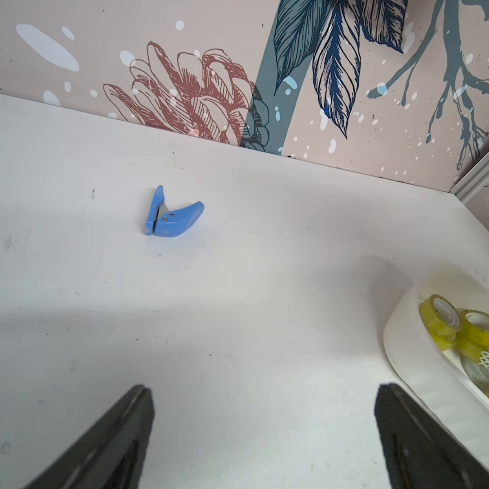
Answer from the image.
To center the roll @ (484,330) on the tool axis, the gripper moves 249 mm to the right and 140 mm down.
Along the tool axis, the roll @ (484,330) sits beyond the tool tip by 172 mm.
